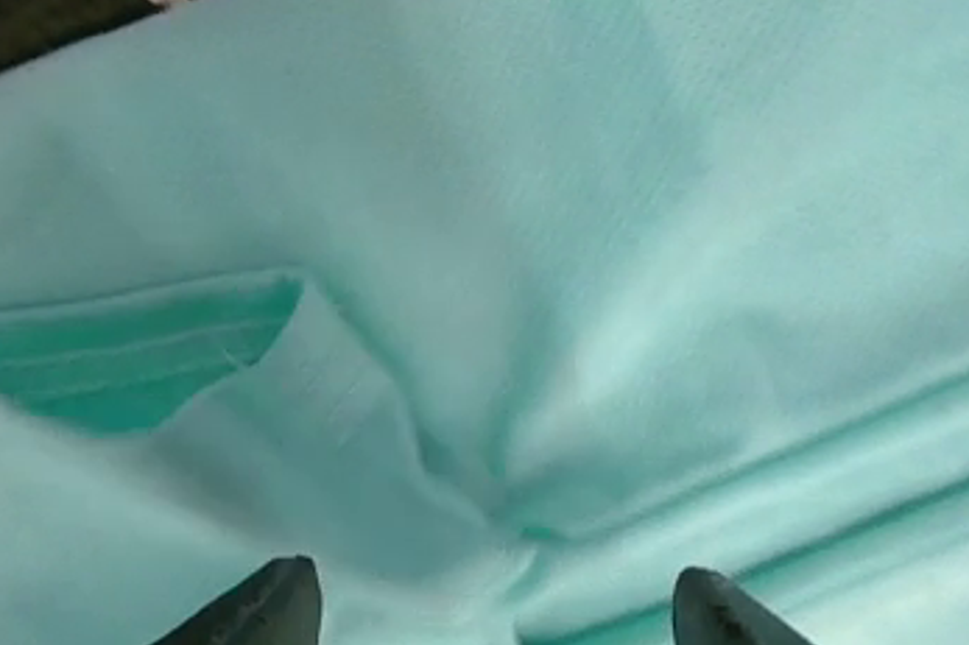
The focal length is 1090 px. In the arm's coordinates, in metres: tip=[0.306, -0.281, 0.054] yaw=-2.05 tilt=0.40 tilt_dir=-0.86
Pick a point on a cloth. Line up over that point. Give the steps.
Cloth: at (836, 188)
Going straight down, the gripper lands at: (458, 439)
Offset right in the picture ≈ 0.061 m
Offset up in the picture ≈ 0.043 m
Picture right, in the arm's axes = (cos(yaw), sin(yaw)) = (cos(-2.05), sin(-2.05)) = (-0.461, -0.887)
Picture up, in the arm's axes = (-sin(yaw), cos(yaw)) = (0.887, -0.461)
Move = offset right * picture right + offset up * picture up = 0.061 * (-0.461, -0.887) + 0.043 * (0.887, -0.461) = (0.010, -0.074) m
Target = tip + move = (0.306, -0.281) + (0.010, -0.074) = (0.316, -0.355) m
Length of the move = sqrt(0.010^2 + (-0.074)^2) = 0.075 m
Lined up before moving (within 0.02 m)? 0.075 >= 0.02, so no
